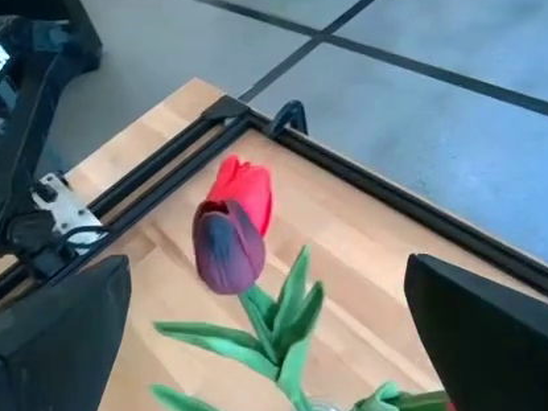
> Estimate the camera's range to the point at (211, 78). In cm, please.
216.8
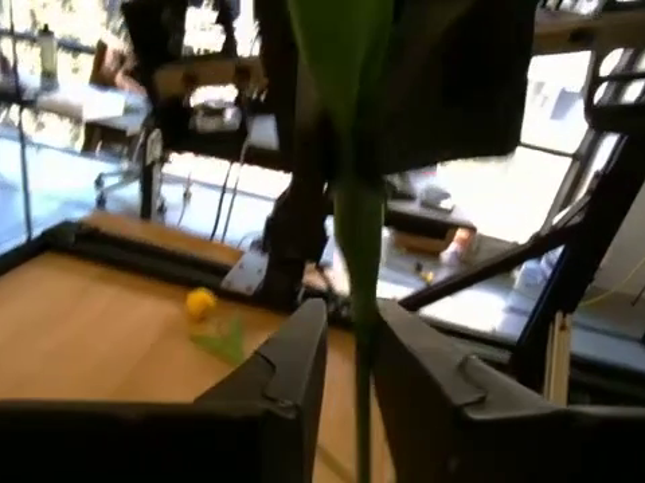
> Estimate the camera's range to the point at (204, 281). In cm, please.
64.7
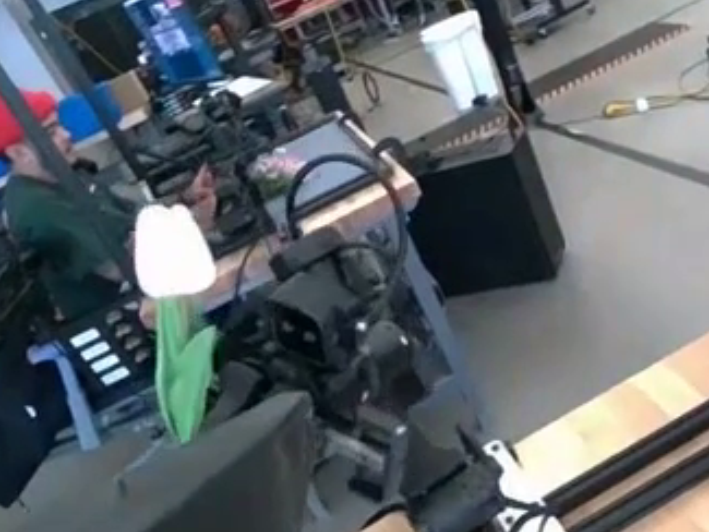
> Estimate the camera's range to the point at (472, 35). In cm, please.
459.3
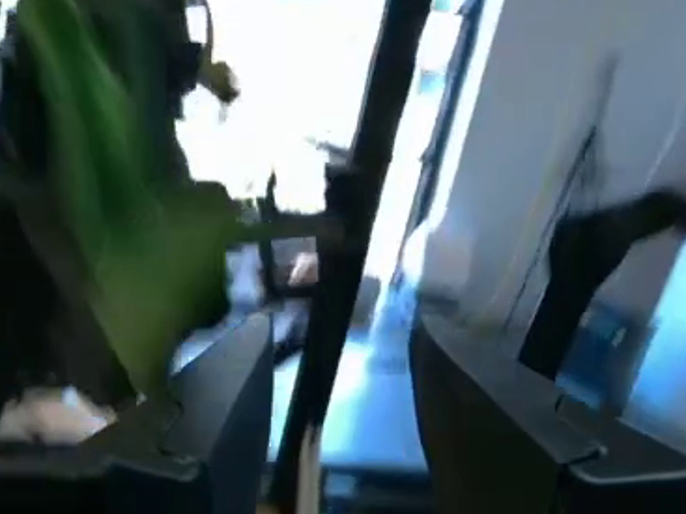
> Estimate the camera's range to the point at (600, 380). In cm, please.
334.9
